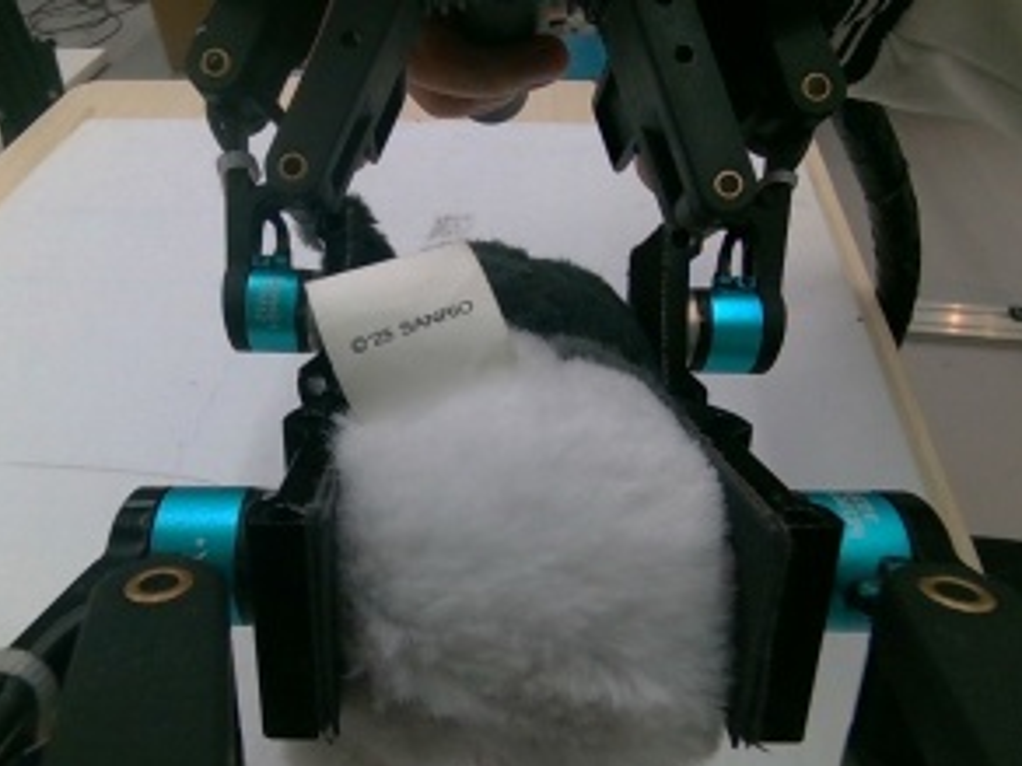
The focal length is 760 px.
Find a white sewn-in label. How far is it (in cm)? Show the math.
Position in the image: (411, 323)
Endpoints: (330, 352), (496, 307)
Apparent size = sqrt((496 - 330)**2 + (352 - 307)**2) = 172 px
Actual size ~ 2.0 cm
Distance from the camera = focal length * actual size / apparent size = 760 * 2.0 / 172 = 8.8 cm
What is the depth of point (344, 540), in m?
0.083
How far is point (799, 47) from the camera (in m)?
0.126
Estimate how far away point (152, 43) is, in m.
2.378
